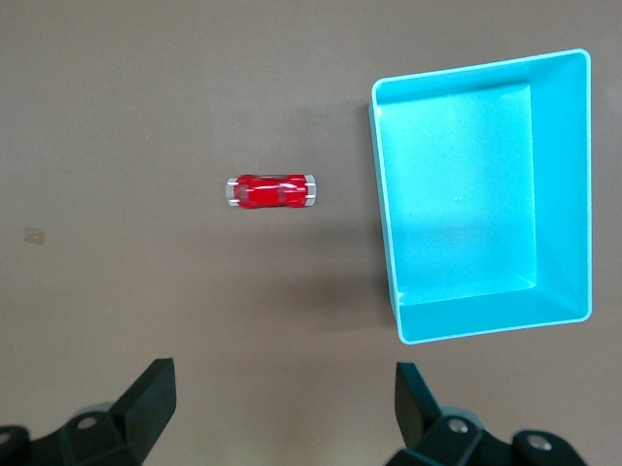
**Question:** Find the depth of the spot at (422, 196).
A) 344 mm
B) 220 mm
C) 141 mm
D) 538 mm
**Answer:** D)

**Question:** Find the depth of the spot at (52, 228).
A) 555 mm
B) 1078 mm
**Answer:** A)

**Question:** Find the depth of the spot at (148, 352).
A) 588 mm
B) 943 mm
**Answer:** A)

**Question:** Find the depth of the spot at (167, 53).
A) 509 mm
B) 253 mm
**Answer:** A)

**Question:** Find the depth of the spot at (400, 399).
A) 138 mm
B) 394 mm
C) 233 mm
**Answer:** A)

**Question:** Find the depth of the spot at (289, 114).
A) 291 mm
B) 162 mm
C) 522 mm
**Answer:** C)

